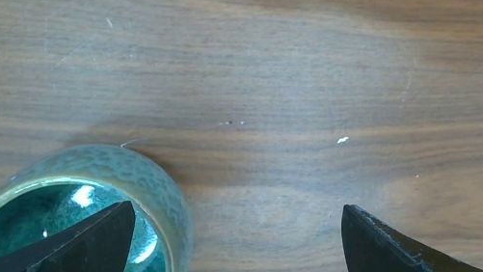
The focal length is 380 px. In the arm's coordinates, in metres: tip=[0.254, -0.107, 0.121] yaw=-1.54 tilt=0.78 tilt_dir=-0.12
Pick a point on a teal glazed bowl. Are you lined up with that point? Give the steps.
Teal glazed bowl: at (80, 179)
Spot straight below the gripper: (218, 175)
Gap right in the picture ≈ -0.065 m
Gap up in the picture ≈ 0.011 m
Picture right, in the arm's axes = (cos(yaw), sin(yaw)) = (cos(-1.54), sin(-1.54)) = (0.031, -1.000)
Picture up, in the arm's axes = (-sin(yaw), cos(yaw)) = (1.000, 0.031)
Move = gap right × picture right + gap up × picture up = -0.065 × (0.031, -1.000) + 0.011 × (1.000, 0.031) = (0.009, 0.065) m
Target = tip + move = (0.254, -0.107) + (0.009, 0.065) = (0.263, -0.042) m
Length of the move = √(0.009² + 0.065²) = 0.066 m
Lined up (within 0.02 m)? 0.066 ≥ 0.02, so no
